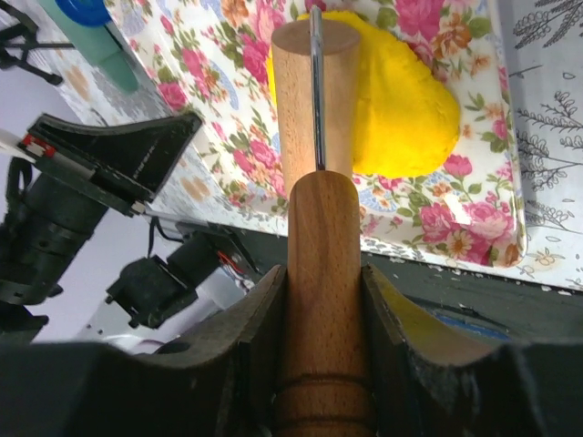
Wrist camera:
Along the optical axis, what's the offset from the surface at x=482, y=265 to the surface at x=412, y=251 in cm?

Roughly 5.9 cm

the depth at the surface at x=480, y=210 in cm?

Roughly 21.0 cm

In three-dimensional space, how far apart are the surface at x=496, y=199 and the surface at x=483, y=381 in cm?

Roughly 18.0 cm

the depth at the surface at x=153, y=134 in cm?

Roughly 34.8 cm

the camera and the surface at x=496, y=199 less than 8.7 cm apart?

No

